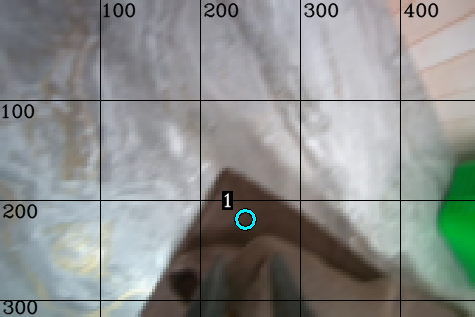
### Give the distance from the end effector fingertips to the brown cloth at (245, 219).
4.8in

